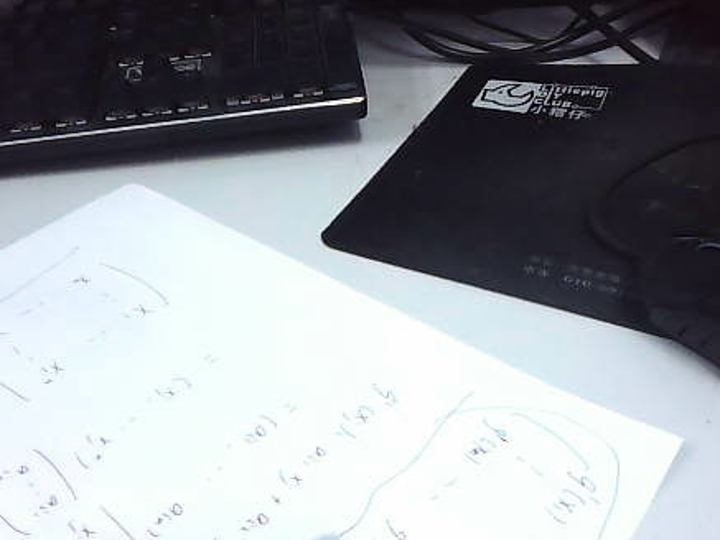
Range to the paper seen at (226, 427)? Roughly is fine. Around 264 mm.
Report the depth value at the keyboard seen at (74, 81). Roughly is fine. Looks like 403 mm.
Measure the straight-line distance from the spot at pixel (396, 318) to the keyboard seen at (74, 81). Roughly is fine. About 228 mm apart.
